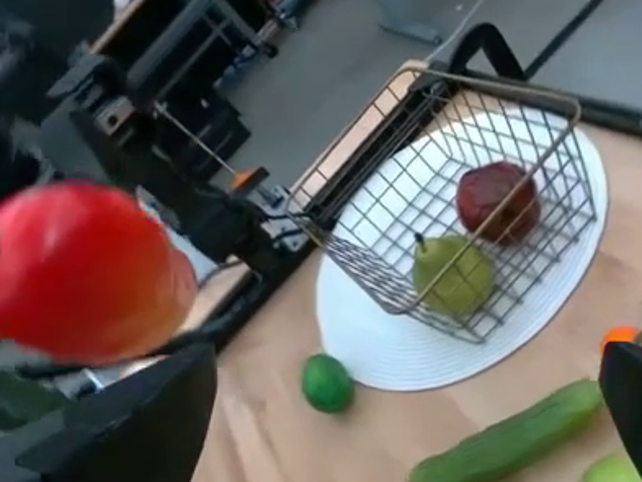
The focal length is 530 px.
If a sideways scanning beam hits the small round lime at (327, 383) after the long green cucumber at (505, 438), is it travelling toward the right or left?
left
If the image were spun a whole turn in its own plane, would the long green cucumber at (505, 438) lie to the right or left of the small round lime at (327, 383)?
right
